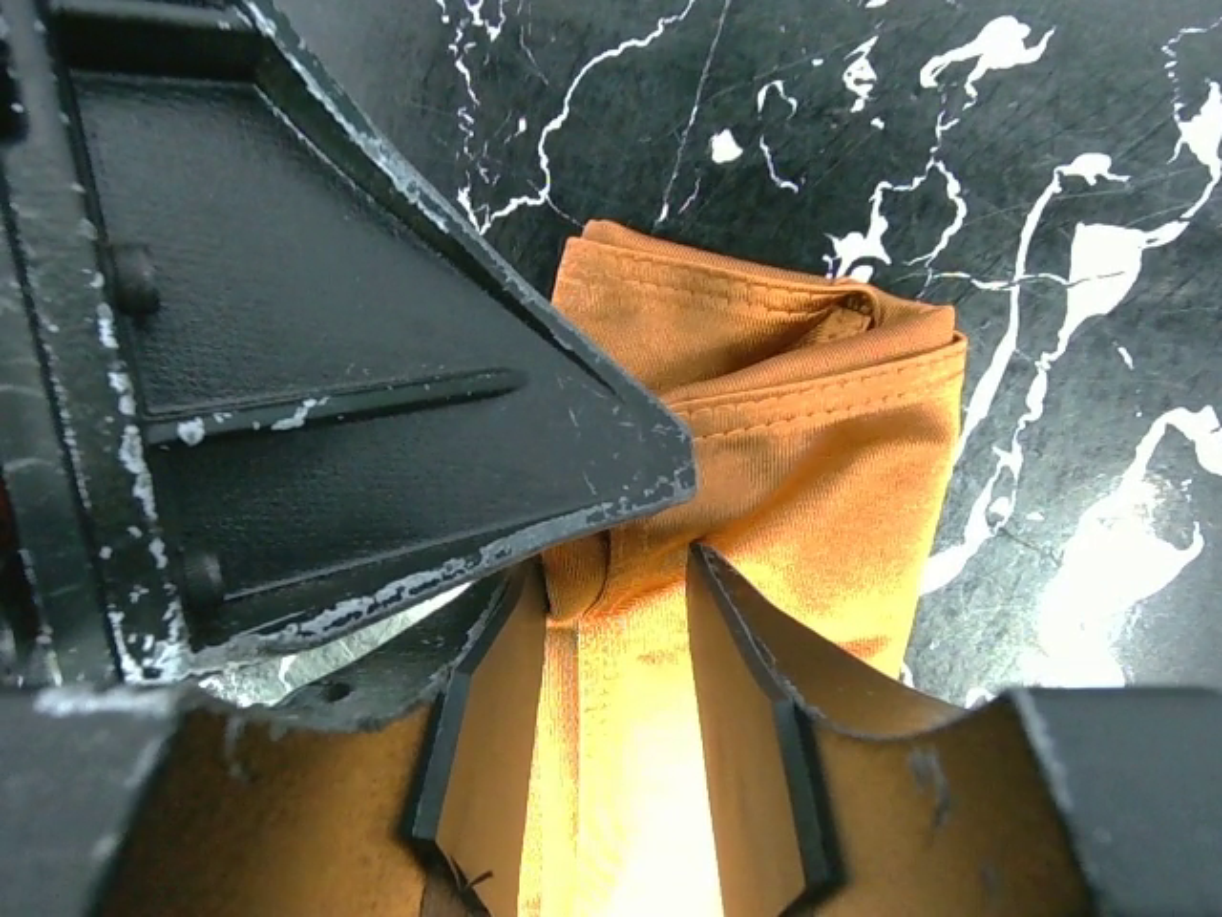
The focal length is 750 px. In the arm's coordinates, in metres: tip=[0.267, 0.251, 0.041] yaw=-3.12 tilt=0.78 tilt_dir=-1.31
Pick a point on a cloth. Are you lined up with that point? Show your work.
Cloth: pixel (812, 386)
Going straight down, the gripper lands at: (609, 564)
Error right in the picture ≈ 0.039 m
Error up in the picture ≈ 0.035 m
Picture right, in the arm's axes = (cos(yaw), sin(yaw)) = (cos(-3.12), sin(-3.12)) = (-1.000, -0.022)
Picture up, in the arm's axes = (-sin(yaw), cos(yaw)) = (0.022, -1.000)
Move = error right × picture right + error up × picture up = 0.039 × (-1.000, -0.022) + 0.035 × (0.022, -1.000) = (-0.038, -0.036) m
New position = tip + move = (0.267, 0.251) + (-0.038, -0.036) = (0.229, 0.215) m
Distance to move = √((-0.038)² + (-0.036)²) = 0.052 m
Lined up (within 0.02 m)? 0.052 ≥ 0.02, so no
